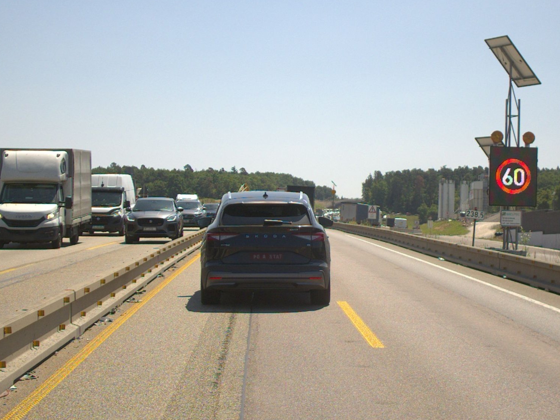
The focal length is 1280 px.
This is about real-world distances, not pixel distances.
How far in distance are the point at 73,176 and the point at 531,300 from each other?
23.3 m

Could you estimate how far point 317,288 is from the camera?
16569 millimetres

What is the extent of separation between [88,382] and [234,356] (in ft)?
6.81

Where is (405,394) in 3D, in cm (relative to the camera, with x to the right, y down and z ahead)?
(97, 141, 987)

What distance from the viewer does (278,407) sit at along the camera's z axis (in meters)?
9.18

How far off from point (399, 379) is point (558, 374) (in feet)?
4.80

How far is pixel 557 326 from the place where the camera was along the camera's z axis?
50.6 ft

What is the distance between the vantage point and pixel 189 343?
1314 cm

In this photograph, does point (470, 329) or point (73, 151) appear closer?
point (470, 329)

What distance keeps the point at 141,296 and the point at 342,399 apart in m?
10.2

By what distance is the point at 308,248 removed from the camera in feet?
54.2

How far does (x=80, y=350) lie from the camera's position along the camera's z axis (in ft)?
41.3

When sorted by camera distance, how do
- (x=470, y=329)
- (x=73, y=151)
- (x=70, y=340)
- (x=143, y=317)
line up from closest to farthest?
(x=70, y=340) < (x=470, y=329) < (x=143, y=317) < (x=73, y=151)

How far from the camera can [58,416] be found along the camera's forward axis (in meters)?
8.81

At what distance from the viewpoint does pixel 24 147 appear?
1631 inches

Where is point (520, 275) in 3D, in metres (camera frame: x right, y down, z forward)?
(4.96, 1.34, 26.31)

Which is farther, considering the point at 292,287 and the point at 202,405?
the point at 292,287

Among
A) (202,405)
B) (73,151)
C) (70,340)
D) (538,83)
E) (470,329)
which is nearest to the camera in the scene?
(202,405)

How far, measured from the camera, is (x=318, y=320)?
15.8 m

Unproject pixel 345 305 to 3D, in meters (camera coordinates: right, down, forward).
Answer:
(0.92, 1.32, 17.76)

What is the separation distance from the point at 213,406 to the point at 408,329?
5724 millimetres

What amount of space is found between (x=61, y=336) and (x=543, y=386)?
4.76 metres

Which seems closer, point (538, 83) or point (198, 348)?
point (198, 348)
